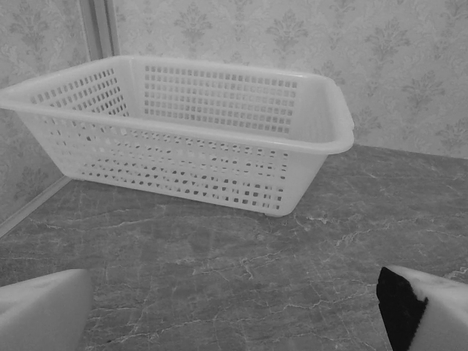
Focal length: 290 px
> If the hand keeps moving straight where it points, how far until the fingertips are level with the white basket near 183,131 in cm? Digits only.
15.5
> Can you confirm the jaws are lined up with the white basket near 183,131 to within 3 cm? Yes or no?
No.
